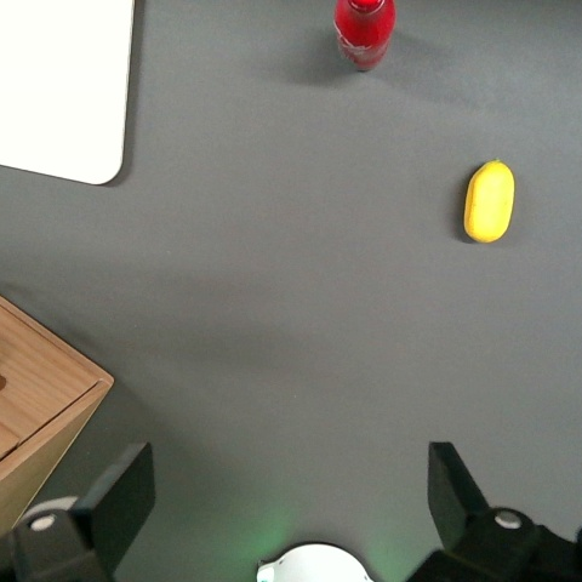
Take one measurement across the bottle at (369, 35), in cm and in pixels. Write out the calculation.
Actual size ≈ 4.5 cm
Edges: (337, 35), (389, 35)
Size in the image = 389 − 337 = 52 px
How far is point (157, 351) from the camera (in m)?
0.615
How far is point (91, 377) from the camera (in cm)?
59.9
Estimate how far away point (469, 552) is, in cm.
8.3
